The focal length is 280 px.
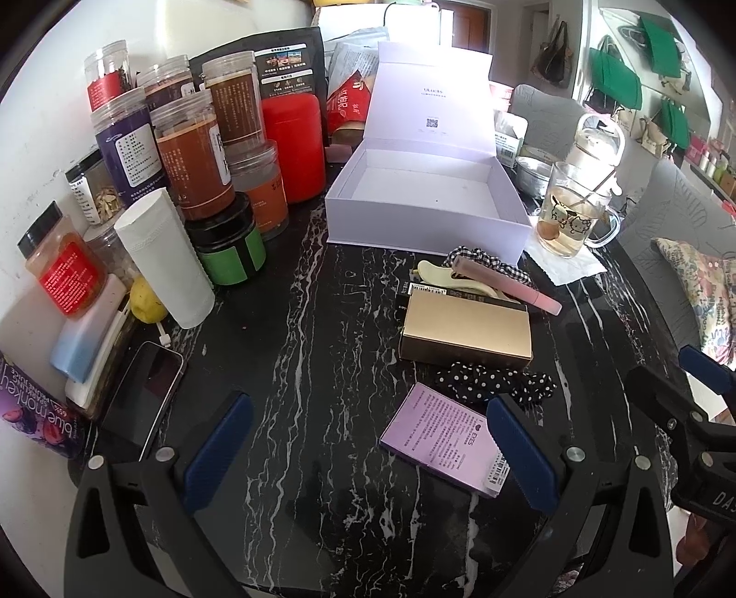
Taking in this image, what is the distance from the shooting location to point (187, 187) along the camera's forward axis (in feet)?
0.638

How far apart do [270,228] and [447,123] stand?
13.39 inches

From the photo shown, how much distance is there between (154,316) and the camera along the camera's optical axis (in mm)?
227

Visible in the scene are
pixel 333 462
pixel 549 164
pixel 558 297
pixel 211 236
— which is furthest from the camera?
pixel 549 164

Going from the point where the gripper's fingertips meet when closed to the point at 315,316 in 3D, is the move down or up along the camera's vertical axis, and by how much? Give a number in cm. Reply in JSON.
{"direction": "up", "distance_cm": 3.0}

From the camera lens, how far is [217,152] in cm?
19.5

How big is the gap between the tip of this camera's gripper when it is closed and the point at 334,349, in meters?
0.103

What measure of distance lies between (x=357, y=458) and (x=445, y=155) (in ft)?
1.454

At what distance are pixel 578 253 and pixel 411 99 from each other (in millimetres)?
377

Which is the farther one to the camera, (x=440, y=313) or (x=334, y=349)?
(x=334, y=349)

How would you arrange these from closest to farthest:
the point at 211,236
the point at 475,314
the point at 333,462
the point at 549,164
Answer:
the point at 333,462
the point at 475,314
the point at 211,236
the point at 549,164

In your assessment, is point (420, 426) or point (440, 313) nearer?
point (420, 426)

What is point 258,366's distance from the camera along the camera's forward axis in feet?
0.719

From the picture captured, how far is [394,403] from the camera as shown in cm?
20.1

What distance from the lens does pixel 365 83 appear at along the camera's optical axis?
1.344ft

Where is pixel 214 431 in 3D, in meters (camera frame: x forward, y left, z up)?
(0.080, 0.052, -0.041)

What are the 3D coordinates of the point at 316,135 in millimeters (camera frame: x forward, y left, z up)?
(320, 67, 235)

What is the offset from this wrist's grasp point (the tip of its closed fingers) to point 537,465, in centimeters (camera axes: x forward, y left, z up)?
(-6.7, -5.1, -1.1)

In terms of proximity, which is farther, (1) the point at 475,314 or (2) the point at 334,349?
(2) the point at 334,349

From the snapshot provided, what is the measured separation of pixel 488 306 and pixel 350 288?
12.9 centimetres

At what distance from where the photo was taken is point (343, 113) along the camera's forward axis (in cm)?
40.8

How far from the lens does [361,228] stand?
0.294 meters

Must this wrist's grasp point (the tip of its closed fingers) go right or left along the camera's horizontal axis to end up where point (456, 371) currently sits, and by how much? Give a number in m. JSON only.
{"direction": "right", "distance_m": 0.063}

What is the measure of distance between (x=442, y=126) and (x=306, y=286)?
35.8cm

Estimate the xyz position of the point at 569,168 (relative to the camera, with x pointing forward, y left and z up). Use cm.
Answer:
(26.2, -26.4, 18.6)

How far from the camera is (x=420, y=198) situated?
0.372 meters

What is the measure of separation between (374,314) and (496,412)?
0.539 feet
